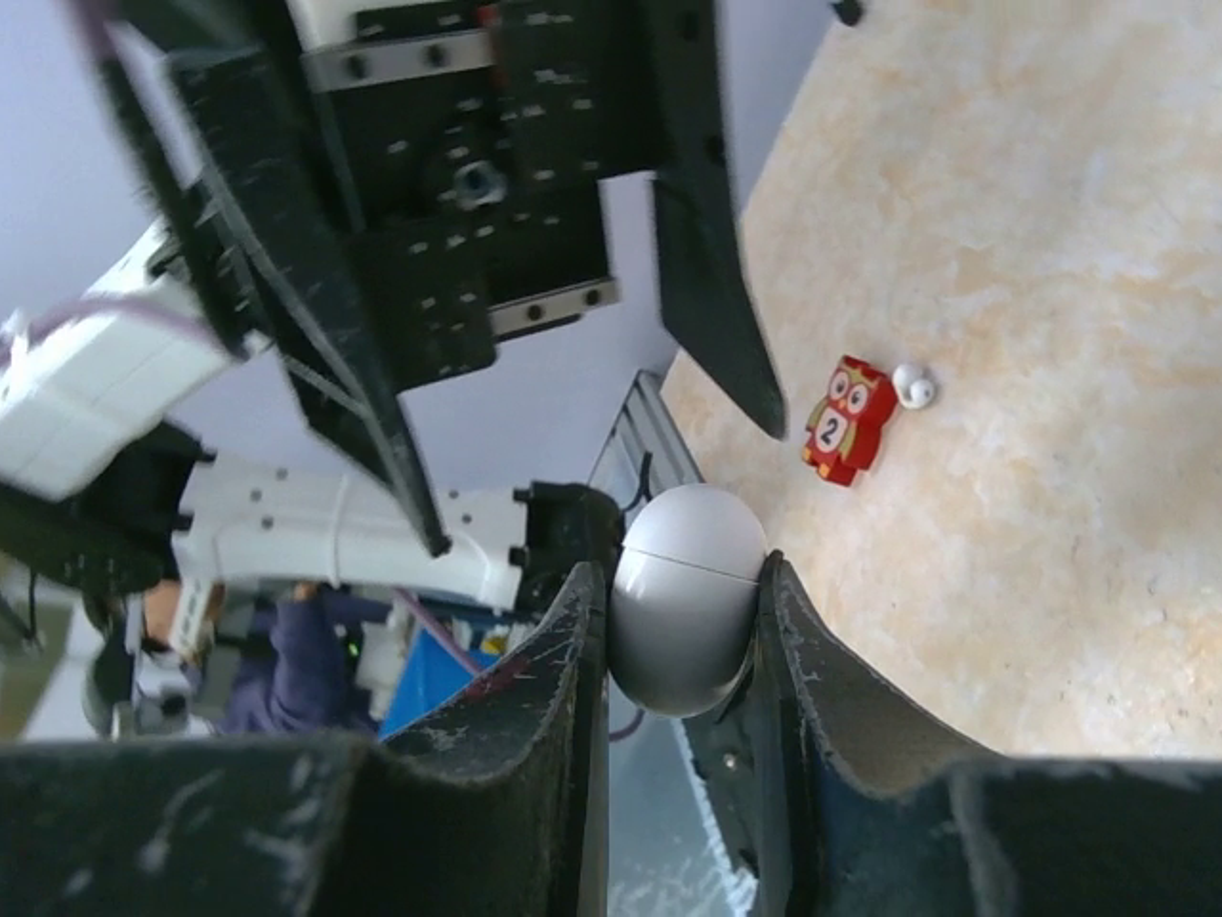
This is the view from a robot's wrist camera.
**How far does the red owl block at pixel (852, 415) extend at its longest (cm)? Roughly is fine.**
7cm

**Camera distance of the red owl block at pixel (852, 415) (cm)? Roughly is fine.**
48cm

